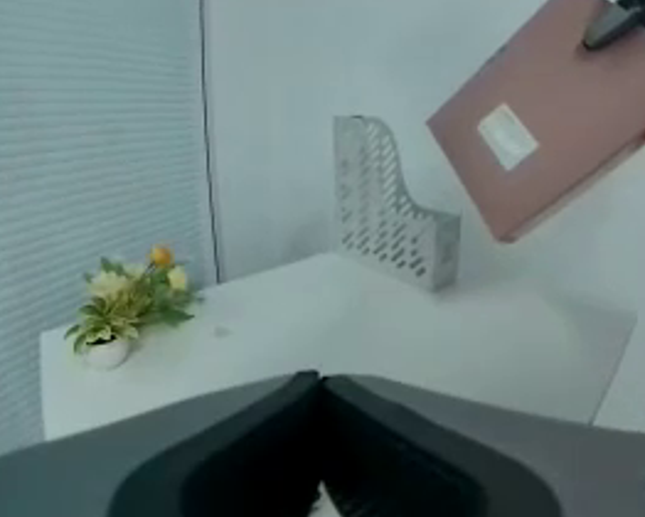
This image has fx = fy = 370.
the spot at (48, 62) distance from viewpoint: 56 centimetres
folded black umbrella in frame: false
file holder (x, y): (387, 208)
